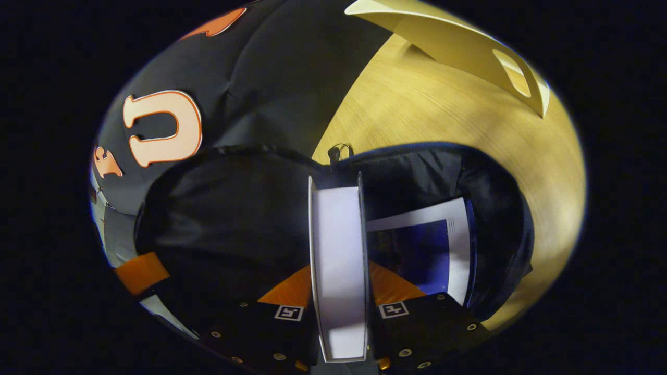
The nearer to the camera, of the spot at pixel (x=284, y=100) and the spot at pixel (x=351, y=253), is the spot at pixel (x=351, y=253).
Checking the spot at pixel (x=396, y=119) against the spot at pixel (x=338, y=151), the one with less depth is the spot at pixel (x=396, y=119).
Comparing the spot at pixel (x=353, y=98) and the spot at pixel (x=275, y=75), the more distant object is the spot at pixel (x=353, y=98).
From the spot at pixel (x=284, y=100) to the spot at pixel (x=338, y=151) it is 22.0 cm.
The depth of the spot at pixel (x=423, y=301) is 6.3 cm.
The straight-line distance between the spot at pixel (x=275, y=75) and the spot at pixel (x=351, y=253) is 42.7 cm.
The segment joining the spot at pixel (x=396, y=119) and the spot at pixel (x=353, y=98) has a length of 19.4 cm.
